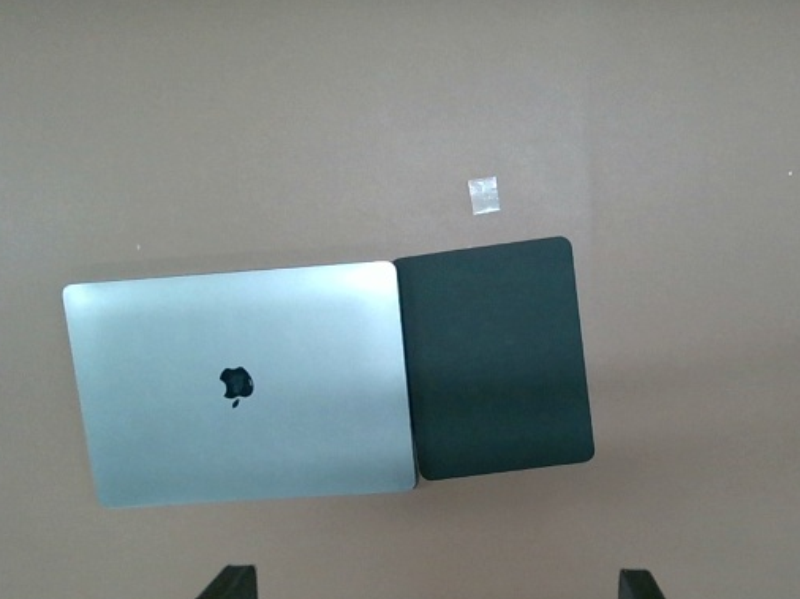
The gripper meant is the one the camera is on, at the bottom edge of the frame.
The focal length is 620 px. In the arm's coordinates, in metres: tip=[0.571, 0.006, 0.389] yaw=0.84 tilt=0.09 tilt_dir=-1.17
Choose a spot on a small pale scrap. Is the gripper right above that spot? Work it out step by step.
Small pale scrap: pixel (484, 198)
Spot straight below the gripper: (482, 347)
Error right in the picture: about 0.005 m
Error up in the picture: about 0.131 m
Picture right, in the arm's axes = (cos(yaw), sin(yaw)) = (cos(0.84), sin(0.84)) = (0.667, 0.745)
Picture up, in the arm's axes = (-sin(yaw), cos(yaw)) = (-0.745, 0.667)
Move = error right * picture right + error up * picture up = 0.005 * (0.667, 0.745) + 0.131 * (-0.745, 0.667) = (-0.094, 0.091) m
New position = tip + move = (0.571, 0.006) + (-0.094, 0.091) = (0.477, 0.097) m
Distance to move = sqrt((-0.094)^2 + 0.091^2) = 0.131 m
Lined up (within 0.02 m)? 0.131 >= 0.02, so no
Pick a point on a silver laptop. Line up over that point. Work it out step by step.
Silver laptop: pixel (249, 384)
Spot straight below the gripper: (482, 347)
Error right in the picture: about -0.208 m
Error up in the picture: about -0.028 m
Picture right, in the arm's axes = (cos(yaw), sin(yaw)) = (cos(0.84), sin(0.84)) = (0.667, 0.745)
Picture up, in the arm's axes = (-sin(yaw), cos(yaw)) = (-0.745, 0.667)
Move = error right * picture right + error up * picture up = -0.208 * (0.667, 0.745) + (-0.028) * (-0.745, 0.667) = (-0.118, -0.174) m
New position = tip + move = (0.571, 0.006) + (-0.118, -0.174) = (0.453, -0.168) m
Distance to move = sqrt((-0.118)^2 + (-0.174)^2) = 0.210 m
Lined up before the move (within 0.02 m)? 0.210 >= 0.02, so no
